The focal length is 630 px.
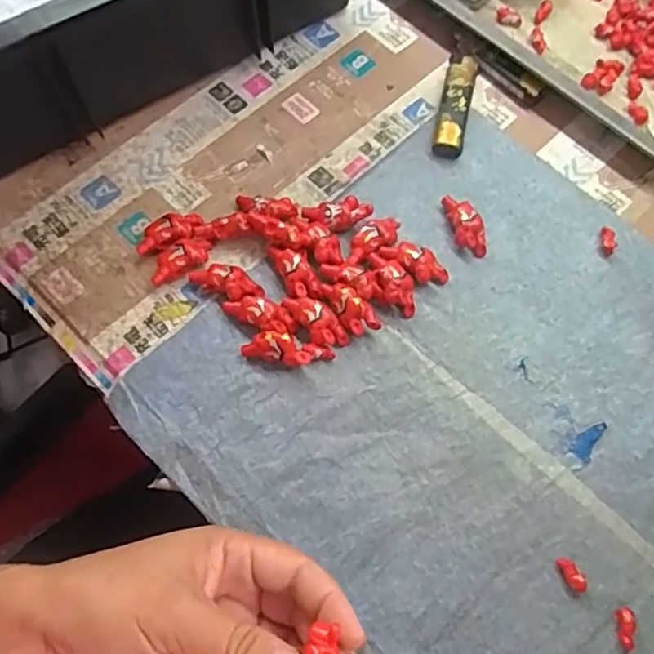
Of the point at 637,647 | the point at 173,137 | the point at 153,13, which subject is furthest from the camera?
the point at 173,137

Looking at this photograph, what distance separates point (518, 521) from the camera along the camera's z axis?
0.314 meters

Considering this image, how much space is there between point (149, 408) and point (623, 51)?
399 mm

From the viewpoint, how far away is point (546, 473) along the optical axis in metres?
0.324

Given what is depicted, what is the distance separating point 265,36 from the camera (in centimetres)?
43.8

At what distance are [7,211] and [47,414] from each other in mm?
202

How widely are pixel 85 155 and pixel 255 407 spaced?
0.204 m

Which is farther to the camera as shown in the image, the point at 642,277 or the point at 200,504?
the point at 642,277

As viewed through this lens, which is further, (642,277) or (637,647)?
(642,277)

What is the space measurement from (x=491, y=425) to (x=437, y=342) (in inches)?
2.28

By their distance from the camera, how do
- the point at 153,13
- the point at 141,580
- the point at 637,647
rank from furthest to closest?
the point at 153,13 → the point at 637,647 → the point at 141,580

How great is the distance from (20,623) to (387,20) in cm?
43.3

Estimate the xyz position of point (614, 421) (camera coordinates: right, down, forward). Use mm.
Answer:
(162, 54, 336)

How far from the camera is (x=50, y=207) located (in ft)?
1.337

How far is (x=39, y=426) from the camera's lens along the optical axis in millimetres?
537

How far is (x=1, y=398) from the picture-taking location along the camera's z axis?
62.8 centimetres

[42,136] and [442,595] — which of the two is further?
[42,136]

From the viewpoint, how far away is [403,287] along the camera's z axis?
0.362 m

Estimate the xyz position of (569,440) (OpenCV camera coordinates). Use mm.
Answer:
(135, 63, 333)

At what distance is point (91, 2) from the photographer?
351mm

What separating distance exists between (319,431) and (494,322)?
0.398ft

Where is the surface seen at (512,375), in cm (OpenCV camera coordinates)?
(10.6, 2.9, 34.9)

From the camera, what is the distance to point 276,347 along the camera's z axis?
0.345 m
